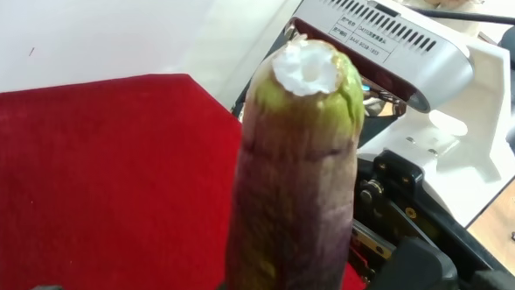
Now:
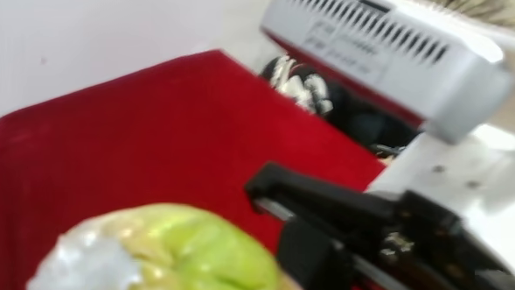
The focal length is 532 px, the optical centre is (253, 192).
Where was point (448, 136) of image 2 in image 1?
[427, 104]
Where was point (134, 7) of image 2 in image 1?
[121, 19]
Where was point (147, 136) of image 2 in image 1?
[117, 137]
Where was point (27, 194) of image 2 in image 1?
[3, 168]
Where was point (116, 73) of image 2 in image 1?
[92, 77]
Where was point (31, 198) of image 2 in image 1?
[7, 173]
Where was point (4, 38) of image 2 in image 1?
[4, 23]
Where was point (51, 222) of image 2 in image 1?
[24, 197]
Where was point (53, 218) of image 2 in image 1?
[27, 194]
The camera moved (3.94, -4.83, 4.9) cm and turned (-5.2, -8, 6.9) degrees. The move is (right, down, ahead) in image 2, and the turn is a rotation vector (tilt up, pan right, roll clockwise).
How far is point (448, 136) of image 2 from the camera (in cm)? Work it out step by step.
Same point in image 1: (427, 104)
Lens distortion: small
Corrected for the turn = (427, 104) rotated by (5.2, 8, -6.9) degrees = (502, 20)
Disparity in y = 20 - 136 = -116 px
Pixels from centre = 20 - 192 = -172 px
Depth = (focal length * move down - pixels from centre * move ahead) / disparity = (532 * (-4.83) - (-172) * 4.9) / (-116) = (-2569.56 - (-842.8)) / (-116) = -1726.76 / (-116) = 14.9 cm
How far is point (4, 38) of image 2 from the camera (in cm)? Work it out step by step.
Same point in image 1: (4, 23)
Lens distortion: small
Corrected for the turn = (4, 23) rotated by (5.2, 8, -6.9) degrees = (63, 6)
Disparity in x = 63 - 4 = 59 px
Pixels from centre = 63 - 253 = -190 px
Depth = (focal length * move right - pixels from centre * move ahead) / disparity = (532 * 3.94 - (-190) * 4.9) / 59 = (2096.08 - (-931)) / 59 = 3027.08 / 59 = 51.3 cm
